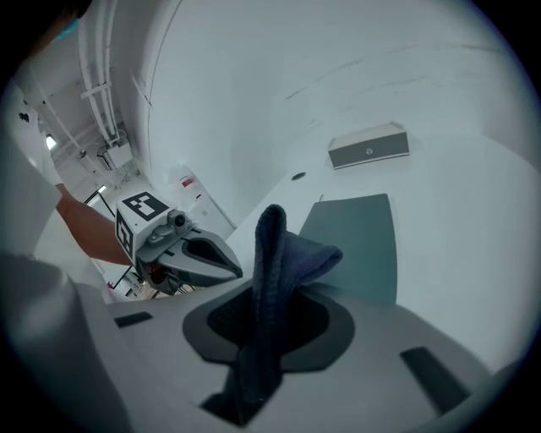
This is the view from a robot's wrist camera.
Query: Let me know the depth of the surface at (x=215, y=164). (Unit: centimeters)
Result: about 84.4 centimeters
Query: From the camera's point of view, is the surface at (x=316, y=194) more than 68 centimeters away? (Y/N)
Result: N
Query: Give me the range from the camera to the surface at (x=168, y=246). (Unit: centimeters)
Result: about 13.9 centimeters
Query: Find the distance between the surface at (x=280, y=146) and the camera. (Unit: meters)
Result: about 0.534 meters
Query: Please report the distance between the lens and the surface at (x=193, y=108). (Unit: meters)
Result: about 0.575 meters
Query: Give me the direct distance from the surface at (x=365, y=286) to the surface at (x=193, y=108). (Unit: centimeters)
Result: about 104.0 centimeters
